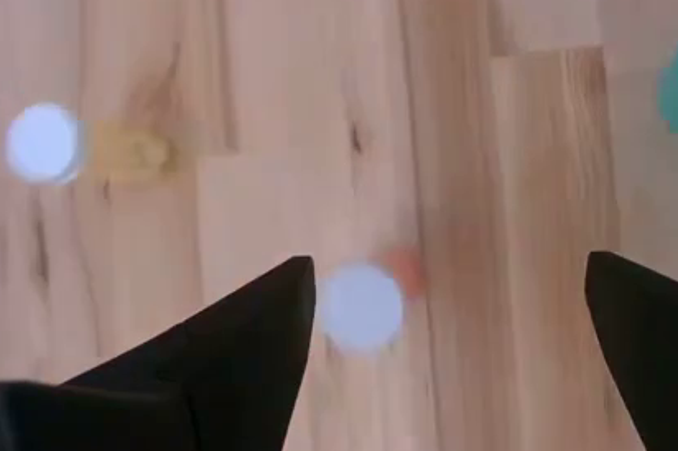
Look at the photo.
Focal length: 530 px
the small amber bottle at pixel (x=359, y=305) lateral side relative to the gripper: left
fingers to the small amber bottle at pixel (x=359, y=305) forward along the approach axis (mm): 42
